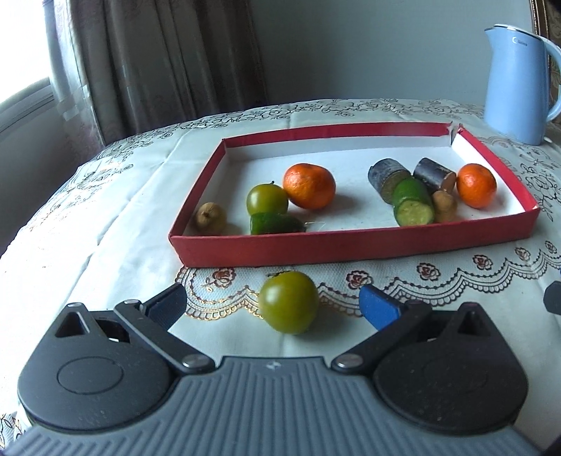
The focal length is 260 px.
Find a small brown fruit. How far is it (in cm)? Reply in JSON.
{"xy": [211, 216], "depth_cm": 20.8}
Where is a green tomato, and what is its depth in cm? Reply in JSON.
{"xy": [289, 298], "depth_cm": 13.4}
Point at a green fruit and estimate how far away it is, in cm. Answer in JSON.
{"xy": [262, 222], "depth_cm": 18.1}
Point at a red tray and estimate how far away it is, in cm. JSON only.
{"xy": [310, 145], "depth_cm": 31.4}
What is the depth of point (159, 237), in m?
0.233
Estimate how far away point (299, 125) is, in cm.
40.9
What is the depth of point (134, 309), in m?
0.090
